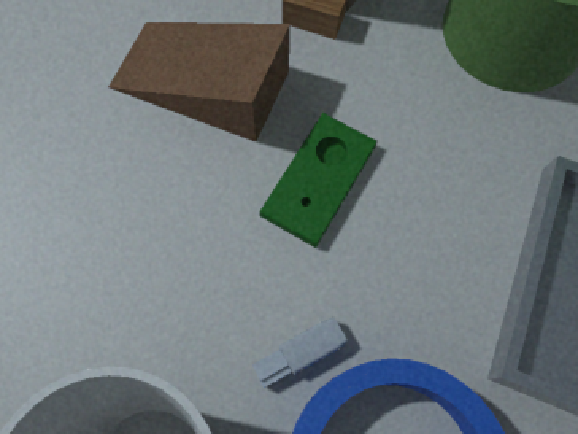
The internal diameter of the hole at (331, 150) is 1.7 cm.
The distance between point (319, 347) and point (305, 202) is 7.5 cm.
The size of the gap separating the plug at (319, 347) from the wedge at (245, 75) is 10.5 cm.
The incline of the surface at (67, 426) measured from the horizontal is 81°.
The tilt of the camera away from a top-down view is 18°.
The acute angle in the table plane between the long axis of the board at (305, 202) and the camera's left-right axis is 60°.
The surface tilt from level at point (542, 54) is 90°.
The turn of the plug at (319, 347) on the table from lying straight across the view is 29°.
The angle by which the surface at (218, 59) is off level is 26°.
